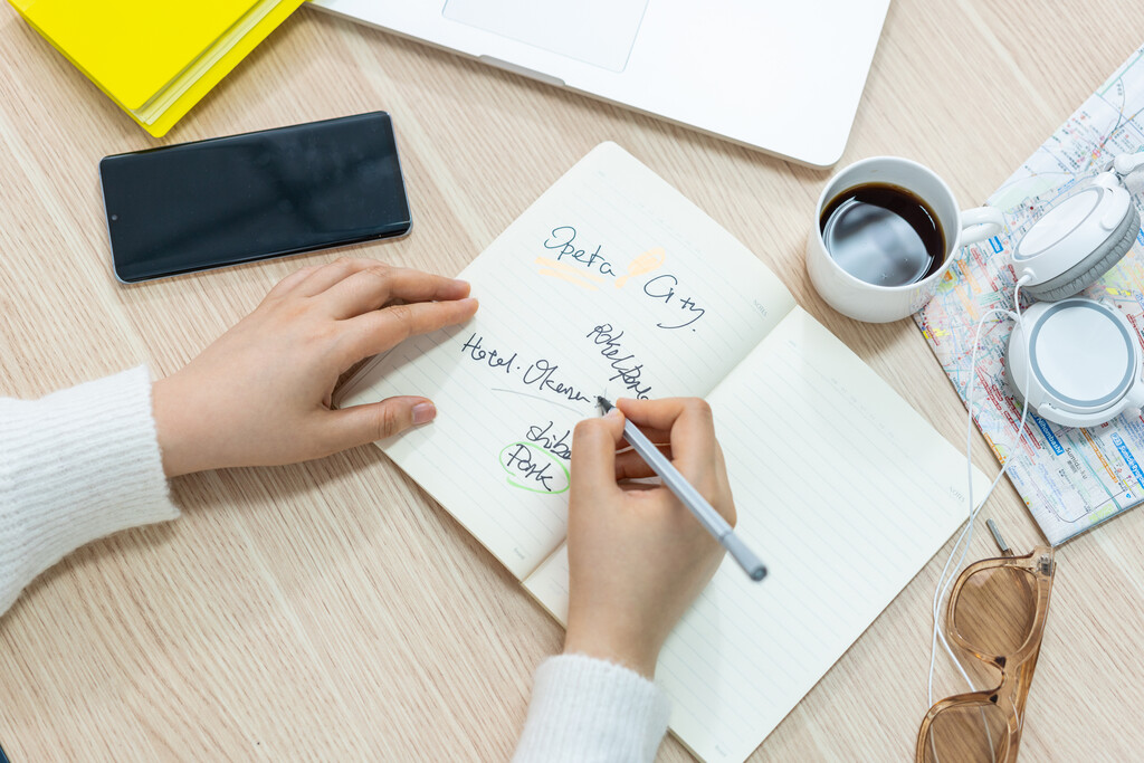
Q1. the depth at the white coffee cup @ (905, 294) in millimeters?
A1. 506 mm

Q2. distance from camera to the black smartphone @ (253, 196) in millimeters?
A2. 555 mm

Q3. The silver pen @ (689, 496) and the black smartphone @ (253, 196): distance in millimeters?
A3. 291 mm

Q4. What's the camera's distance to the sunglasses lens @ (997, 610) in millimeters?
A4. 534 mm

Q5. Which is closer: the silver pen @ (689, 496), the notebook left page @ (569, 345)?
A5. the silver pen

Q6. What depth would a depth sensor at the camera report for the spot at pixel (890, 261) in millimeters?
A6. 535 mm

